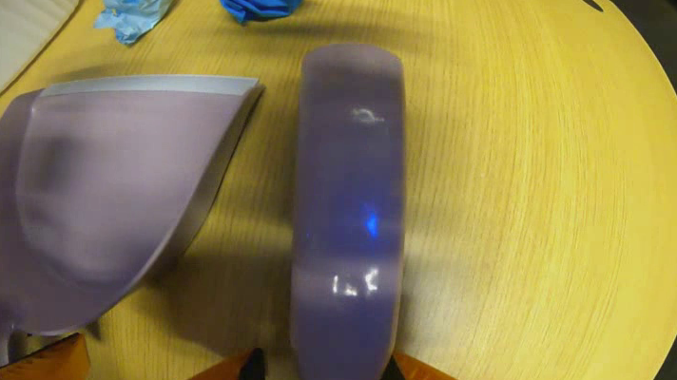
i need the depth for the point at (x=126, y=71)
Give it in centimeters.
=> 16.4cm
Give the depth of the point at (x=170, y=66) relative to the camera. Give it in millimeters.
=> 165mm
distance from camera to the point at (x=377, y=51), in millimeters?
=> 124mm
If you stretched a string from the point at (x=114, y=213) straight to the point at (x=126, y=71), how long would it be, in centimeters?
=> 11.1cm
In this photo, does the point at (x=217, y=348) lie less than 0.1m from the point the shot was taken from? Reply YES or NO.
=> NO
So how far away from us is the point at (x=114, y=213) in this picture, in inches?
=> 6.1in
